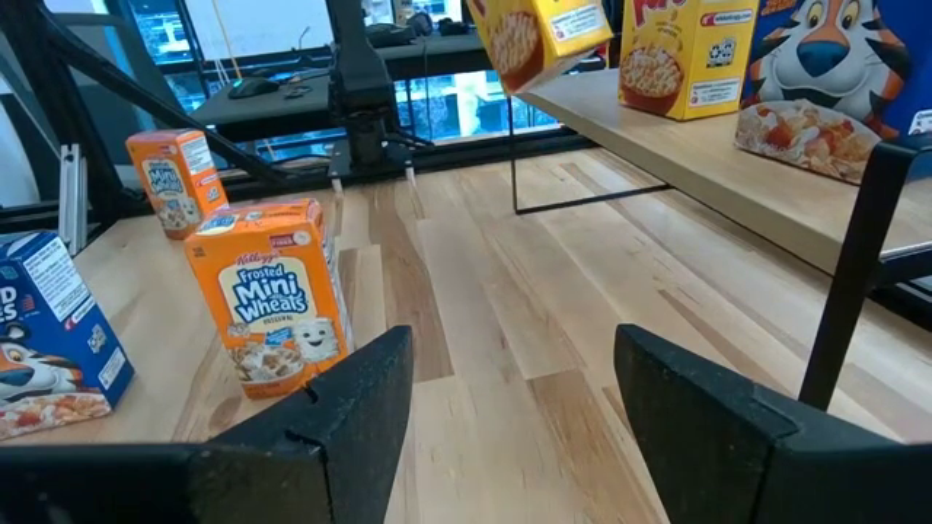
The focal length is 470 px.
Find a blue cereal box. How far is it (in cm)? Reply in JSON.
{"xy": [66, 370], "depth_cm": 29.5}
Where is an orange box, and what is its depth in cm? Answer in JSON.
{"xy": [169, 153], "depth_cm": 51.3}
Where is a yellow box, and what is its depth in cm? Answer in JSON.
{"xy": [542, 34], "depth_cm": 26.3}
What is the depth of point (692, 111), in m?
0.29
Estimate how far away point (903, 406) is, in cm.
27.0
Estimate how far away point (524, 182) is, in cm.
65.0
